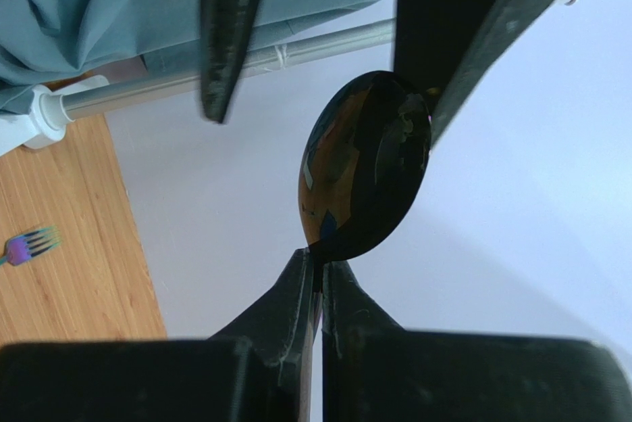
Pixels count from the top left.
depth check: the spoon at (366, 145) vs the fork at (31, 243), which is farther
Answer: The fork.
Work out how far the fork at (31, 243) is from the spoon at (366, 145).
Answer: ~403mm.
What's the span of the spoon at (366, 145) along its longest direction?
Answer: ~53mm.
